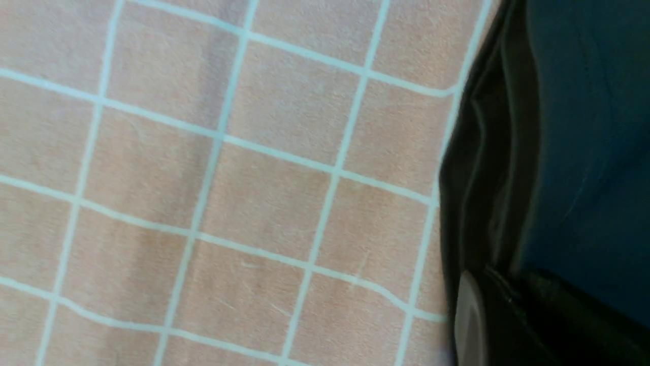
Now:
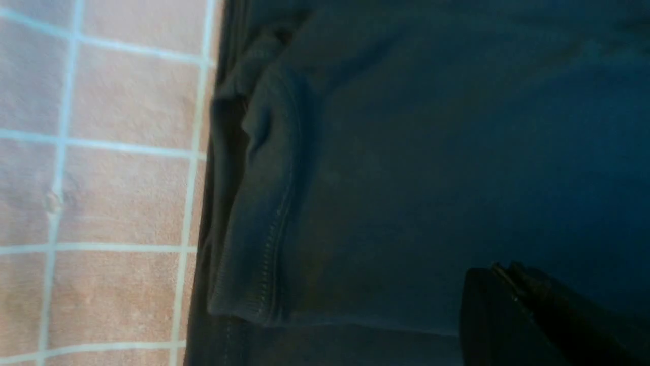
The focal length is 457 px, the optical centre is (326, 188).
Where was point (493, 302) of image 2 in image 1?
on the gripper
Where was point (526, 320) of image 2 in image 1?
on the gripper
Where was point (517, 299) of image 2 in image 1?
on the gripper
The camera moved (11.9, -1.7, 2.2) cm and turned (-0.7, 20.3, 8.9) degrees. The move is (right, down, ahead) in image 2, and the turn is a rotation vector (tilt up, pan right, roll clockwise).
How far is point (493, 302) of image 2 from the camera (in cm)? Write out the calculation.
In image 1: it moves with the camera, so can't triangulate
Estimated depth ~ 9.8 cm
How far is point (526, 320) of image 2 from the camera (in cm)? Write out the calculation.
In image 1: it moves with the camera, so can't triangulate
Estimated depth ~ 9.2 cm
